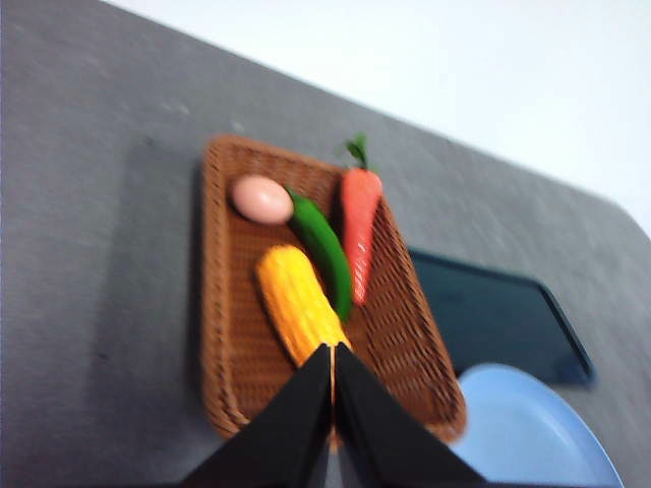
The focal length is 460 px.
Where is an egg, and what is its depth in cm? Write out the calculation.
Position in the image: (260, 198)
Endpoints: (232, 199), (290, 199)
Size in the image = 290 - 232 = 58 px
Real size ≈ 5.5 cm
Distance from the camera = focal length * real size / size in the image = 460 * 5.5 / 58 = 43.6 cm
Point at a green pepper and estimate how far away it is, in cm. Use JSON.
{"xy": [308, 223], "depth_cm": 45.0}
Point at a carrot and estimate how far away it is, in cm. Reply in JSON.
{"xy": [360, 183], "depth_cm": 47.2}
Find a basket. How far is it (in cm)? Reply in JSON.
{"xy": [394, 336], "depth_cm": 40.5}
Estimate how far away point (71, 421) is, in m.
0.279
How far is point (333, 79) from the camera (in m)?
0.783
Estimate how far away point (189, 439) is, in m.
0.303
